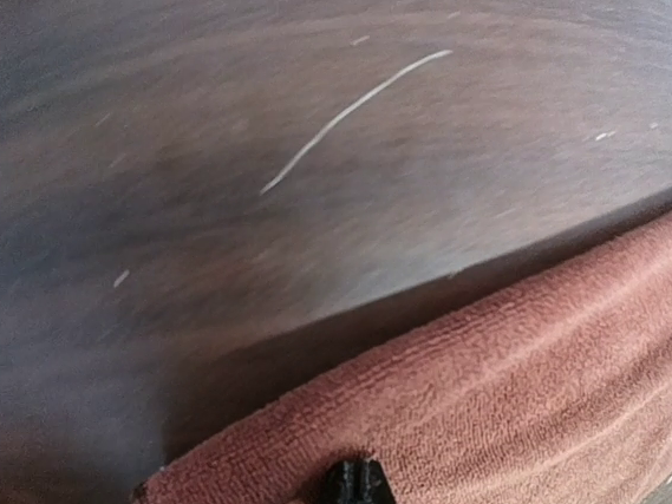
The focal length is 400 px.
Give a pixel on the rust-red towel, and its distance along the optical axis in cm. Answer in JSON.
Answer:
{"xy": [530, 392], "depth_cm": 9.5}

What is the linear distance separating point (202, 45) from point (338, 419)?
0.293 ft

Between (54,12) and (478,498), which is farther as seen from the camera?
(478,498)

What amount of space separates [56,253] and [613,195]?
15.4 centimetres

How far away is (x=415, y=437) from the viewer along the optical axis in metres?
0.088

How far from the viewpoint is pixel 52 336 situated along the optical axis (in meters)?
0.075

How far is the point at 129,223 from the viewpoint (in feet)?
0.253

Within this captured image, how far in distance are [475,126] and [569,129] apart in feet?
0.111

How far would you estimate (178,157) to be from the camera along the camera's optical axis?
0.078 metres

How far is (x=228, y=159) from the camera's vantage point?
0.081 m

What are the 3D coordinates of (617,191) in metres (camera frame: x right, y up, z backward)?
(0.089, 0.021, -0.104)

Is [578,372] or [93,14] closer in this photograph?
[93,14]

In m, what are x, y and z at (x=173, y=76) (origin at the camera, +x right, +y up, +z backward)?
(-0.035, 0.038, -0.076)

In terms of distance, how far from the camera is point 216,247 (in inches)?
3.22

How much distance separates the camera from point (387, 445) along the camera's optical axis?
0.087 m

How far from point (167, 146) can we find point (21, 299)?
0.164 feet

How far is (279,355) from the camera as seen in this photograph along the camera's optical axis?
0.087m
